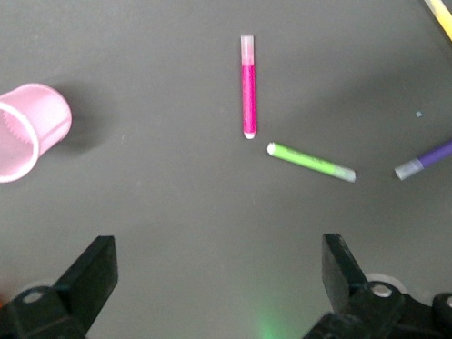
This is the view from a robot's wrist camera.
Question: Sliding the camera sideways to get the cup out of the shot quickest, which way should it move, left or right?
Answer: Right

Question: Suppose the arm on whichever side of the frame is closer handles the cup. Is that the left-side arm?
Answer: Yes

